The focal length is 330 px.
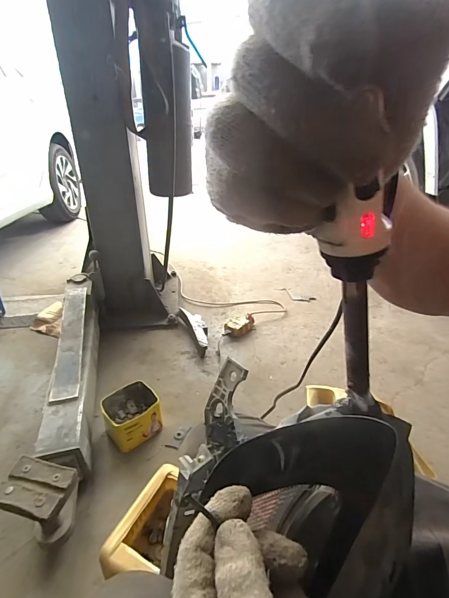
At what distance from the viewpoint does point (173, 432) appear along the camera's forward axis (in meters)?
0.888

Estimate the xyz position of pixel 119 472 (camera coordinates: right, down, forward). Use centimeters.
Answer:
(-25.3, 40.8, 78.1)

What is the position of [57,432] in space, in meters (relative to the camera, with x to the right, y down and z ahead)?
(-0.376, 0.297, 0.725)

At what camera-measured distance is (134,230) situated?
52.33 inches

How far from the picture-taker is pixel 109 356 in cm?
116.4

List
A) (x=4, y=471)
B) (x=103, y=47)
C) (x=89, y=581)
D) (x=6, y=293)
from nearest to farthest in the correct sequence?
(x=89, y=581), (x=4, y=471), (x=103, y=47), (x=6, y=293)

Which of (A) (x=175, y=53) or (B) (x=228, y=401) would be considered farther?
(A) (x=175, y=53)

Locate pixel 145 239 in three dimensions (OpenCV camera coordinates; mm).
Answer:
(-334, -250, 1354)

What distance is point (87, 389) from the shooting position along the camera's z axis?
0.868 meters

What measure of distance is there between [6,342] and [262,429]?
1.234 meters

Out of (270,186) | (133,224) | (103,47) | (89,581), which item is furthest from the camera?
(133,224)

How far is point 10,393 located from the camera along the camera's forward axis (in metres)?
0.989

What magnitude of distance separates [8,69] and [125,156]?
5.365 feet

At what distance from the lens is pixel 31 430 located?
0.885 metres

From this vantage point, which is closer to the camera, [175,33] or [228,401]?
[228,401]

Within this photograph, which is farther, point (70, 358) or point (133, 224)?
point (133, 224)

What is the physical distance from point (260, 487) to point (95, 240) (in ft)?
3.945

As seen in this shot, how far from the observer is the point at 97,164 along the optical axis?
1.200 metres

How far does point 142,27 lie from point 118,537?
4.540 feet

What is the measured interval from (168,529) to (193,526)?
0.394 ft

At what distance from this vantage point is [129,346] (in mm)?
1223

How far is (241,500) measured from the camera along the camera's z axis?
216 mm

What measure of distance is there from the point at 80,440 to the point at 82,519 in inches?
5.99
